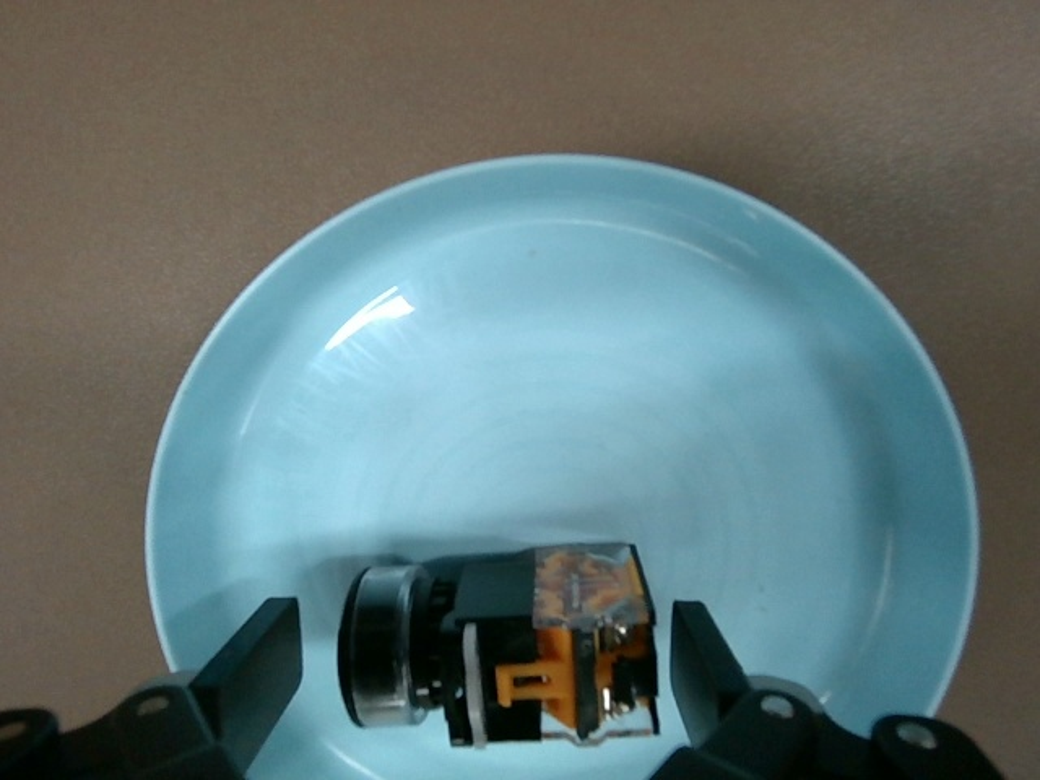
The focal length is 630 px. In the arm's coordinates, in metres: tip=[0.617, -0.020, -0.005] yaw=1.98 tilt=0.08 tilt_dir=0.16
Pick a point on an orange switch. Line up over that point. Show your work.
Orange switch: at (520, 642)
Going straight down, the gripper lands at: (485, 635)
Offset right in the image ~ 0.010 m
Offset up in the image ~ 0.018 m
Image right, in the arm's axes = (cos(yaw), sin(yaw)) = (cos(1.98), sin(1.98)) = (-0.398, 0.917)
Image up, in the arm's axes = (-sin(yaw), cos(yaw)) = (-0.917, -0.398)
Move = offset right * image right + offset up * image up = 0.010 * (-0.398, 0.917) + 0.018 * (-0.917, -0.398) = (-0.020, 0.002) m
Target = tip + move = (0.617, -0.020) + (-0.020, 0.002) = (0.597, -0.018) m
Length of the move = sqrt((-0.020)**2 + 0.002**2) = 0.02010 m
Lined up already (within 0.02 m)? 0.02010 >= 0.02, so no
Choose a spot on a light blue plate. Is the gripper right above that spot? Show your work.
Light blue plate: at (571, 325)
Going straight down, the gripper lands at: (485, 635)
Offset right in the image ~ 0.023 m
Offset up in the image ~ 0.081 m
Image right, in the arm's axes = (cos(yaw), sin(yaw)) = (cos(1.98), sin(1.98)) = (-0.398, 0.917)
Image up, in the arm's axes = (-sin(yaw), cos(yaw)) = (-0.917, -0.398)
Move = offset right * image right + offset up * image up = 0.023 * (-0.398, 0.917) + 0.081 * (-0.917, -0.398) = (-0.083, -0.011) m
Target = tip + move = (0.617, -0.020) + (-0.083, -0.011) = (0.534, -0.031) m
Length of the move = sqrt((-0.083)**2 + (-0.011)**2) = 0.084 m
Lined up (within 0.02 m)? 0.084 >= 0.02, so no
